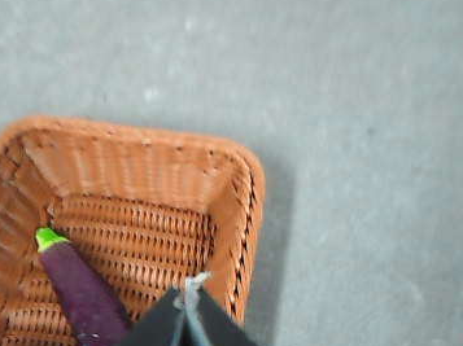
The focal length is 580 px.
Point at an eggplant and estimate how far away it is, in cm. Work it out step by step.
Position in the image: (95, 311)
Edge pixels: (58, 300), (101, 279)
Apparent size = √((101 − 58)² + (300 − 279)²) = 48 px
Real size ≈ 3.0 cm
Distance = focal length × real size / apparent size = 580 × 3.0 / 48 = 36.2 cm
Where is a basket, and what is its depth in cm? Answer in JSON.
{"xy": [158, 206], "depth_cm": 43.6}
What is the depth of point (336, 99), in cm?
48.4
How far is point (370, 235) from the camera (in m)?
0.426
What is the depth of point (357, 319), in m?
0.398
